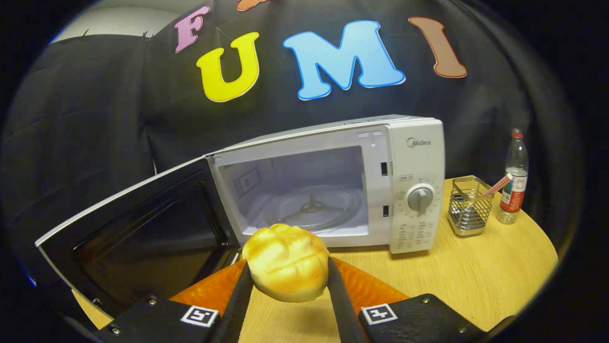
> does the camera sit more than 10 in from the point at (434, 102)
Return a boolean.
true
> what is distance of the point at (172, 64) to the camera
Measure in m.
0.666 m, roughly.
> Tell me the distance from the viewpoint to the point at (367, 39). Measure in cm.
The camera is 45.9 cm from the point at (367, 39).
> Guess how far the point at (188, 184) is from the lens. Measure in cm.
I'd estimate 27.4 cm.
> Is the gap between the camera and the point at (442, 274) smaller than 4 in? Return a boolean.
false
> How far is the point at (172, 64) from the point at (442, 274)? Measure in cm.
Somewhere around 122.7 cm.
